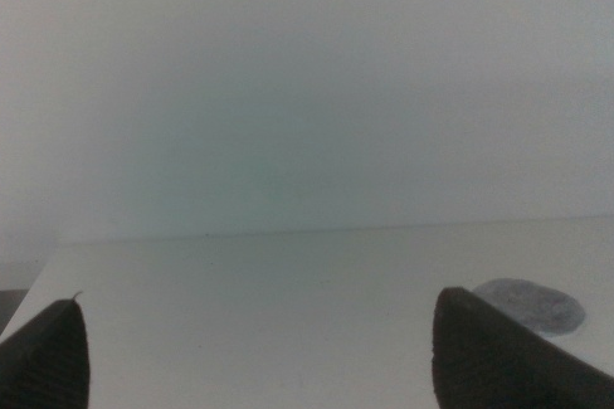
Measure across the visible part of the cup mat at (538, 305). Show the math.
Actual size ≈ 8.6 cm
Edge pixels: (495, 278), (576, 329)
Size in pixels = √((576 − 495)² + (329 − 278)²) = 96 px
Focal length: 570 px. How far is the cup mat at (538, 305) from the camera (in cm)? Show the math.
Depth = focal length × actual size ÷ size in pixels = 570 × 8.6 ÷ 96 = 51.1 cm
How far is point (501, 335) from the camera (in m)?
0.094
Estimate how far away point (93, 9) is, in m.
0.570
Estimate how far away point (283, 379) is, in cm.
43.0
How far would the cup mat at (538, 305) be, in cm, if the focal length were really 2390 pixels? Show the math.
Depth = focal length × actual size ÷ size in pixels = 2390 × 8.6 ÷ 96 = 214.1 cm
